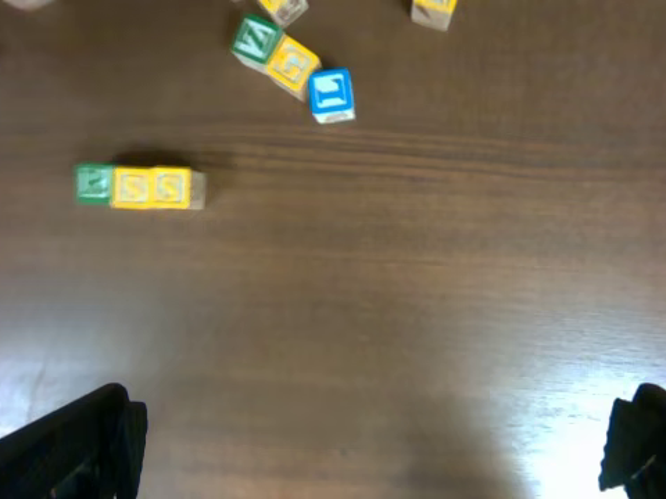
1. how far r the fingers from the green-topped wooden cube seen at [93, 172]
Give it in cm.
roughly 33.7 cm
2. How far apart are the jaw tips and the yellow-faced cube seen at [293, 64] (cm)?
roughly 29.7 cm
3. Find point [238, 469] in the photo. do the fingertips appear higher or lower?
higher
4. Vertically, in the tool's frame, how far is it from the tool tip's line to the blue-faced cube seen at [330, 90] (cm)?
3.9 cm up
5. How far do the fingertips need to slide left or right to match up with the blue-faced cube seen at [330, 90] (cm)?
1.8 cm left
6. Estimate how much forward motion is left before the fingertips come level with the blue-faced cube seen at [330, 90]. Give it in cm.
roughly 27.9 cm
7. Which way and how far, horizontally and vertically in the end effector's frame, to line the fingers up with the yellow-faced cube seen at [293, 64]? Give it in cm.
4.6 cm left / 5.7 cm up
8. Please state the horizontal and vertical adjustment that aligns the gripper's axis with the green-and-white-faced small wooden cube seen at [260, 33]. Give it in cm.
7.1 cm left / 7.8 cm up
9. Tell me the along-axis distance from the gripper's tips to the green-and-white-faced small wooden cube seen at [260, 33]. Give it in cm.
roughly 29.7 cm
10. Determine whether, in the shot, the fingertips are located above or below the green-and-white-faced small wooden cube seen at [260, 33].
below
